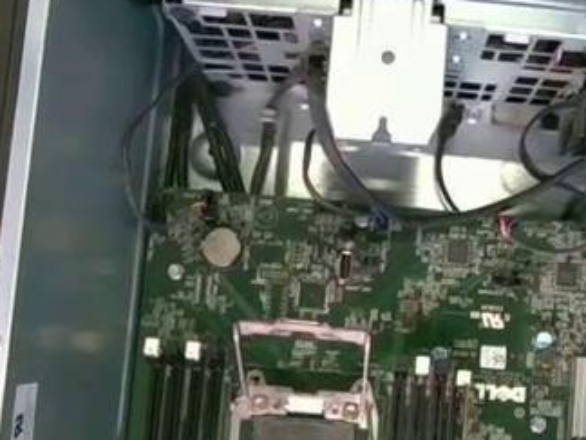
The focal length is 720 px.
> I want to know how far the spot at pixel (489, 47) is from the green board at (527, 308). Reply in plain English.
13.2 centimeters
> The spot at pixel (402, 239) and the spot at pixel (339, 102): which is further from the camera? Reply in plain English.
Probably the spot at pixel (402, 239).
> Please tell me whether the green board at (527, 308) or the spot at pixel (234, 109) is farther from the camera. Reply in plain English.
The spot at pixel (234, 109) is the more distant one.
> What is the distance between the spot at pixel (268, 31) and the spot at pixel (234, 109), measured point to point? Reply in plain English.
Best guess: 8.1 centimeters.
